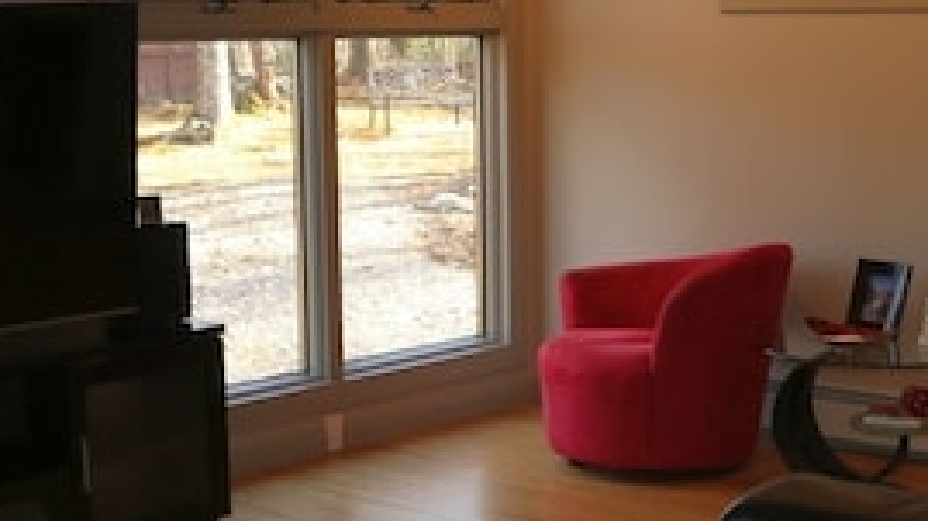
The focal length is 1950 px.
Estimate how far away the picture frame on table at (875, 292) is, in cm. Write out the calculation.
Endpoints: (885, 259), (872, 332)
Physical span ~ 24.7 cm
Apparent span = sqrt((885 - 872)**2 + (332 - 259)**2) = 74 px
Distance from the camera = focal length * physical span / apparent span = 1950 * 24.7 / 74 = 650.9 cm
